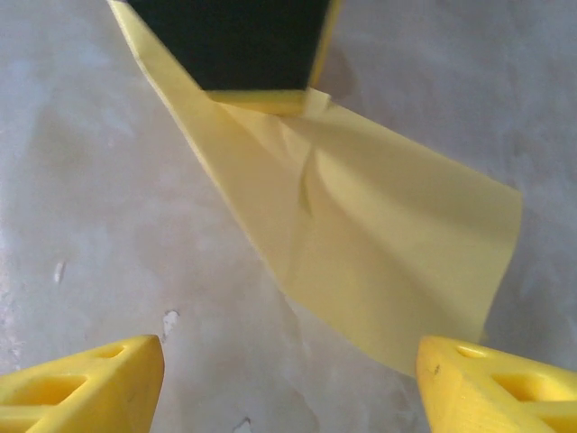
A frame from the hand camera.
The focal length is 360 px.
Is the spot at pixel (508, 225) or the spot at pixel (8, 222) the nearer one?

The spot at pixel (8, 222).

Let me check the distance from the spot at pixel (182, 151) to the spot at pixel (378, 255).

3.7 in.

Measure the spot at pixel (8, 222) to the spot at pixel (431, 314), straight line.

6.8 in.

Give me the range from the camera to the spot at pixel (431, 314).

6.2 in.

What's the camera's distance to the spot at pixel (182, 151)?

5.7 in.

